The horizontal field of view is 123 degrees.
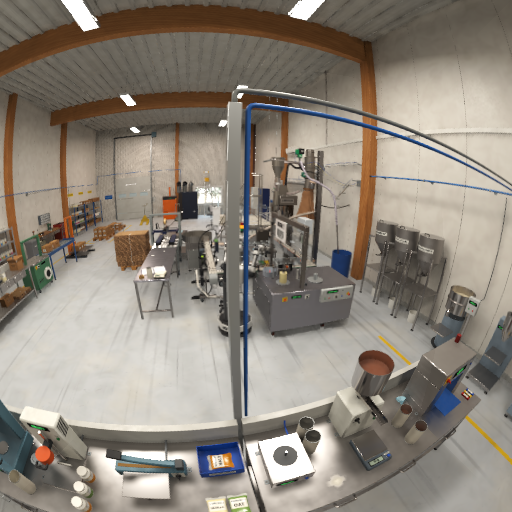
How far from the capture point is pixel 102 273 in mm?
5908

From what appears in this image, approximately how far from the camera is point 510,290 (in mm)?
2118

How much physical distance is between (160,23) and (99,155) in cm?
1378.7

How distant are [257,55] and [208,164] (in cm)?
1039.9

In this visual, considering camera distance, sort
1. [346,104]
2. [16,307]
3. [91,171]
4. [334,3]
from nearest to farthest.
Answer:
[334,3] < [16,307] < [346,104] < [91,171]

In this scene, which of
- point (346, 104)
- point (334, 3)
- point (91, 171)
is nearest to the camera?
point (334, 3)

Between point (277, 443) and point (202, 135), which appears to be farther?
point (202, 135)

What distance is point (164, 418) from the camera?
6.902 feet

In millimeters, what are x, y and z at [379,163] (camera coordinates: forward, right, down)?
(4977, 2997, -2244)

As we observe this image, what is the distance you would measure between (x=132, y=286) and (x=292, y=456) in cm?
532.7

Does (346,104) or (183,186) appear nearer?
(346,104)

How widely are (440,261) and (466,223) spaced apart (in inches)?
36.26

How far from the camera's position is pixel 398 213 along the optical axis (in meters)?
4.609

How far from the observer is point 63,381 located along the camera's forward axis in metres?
2.223

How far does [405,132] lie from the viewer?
3926mm

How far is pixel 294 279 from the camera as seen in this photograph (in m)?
3.969

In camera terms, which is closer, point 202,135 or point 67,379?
point 67,379

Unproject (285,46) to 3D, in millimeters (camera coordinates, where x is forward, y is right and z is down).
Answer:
(4926, 838, -5953)

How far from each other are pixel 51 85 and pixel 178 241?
25.600 ft

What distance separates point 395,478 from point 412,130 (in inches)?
112.97

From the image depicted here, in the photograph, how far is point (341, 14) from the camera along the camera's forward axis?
3.126m

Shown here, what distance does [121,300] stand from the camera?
4579mm

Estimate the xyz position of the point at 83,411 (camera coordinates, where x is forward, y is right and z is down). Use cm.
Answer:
(189.6, -205.8, 185.6)
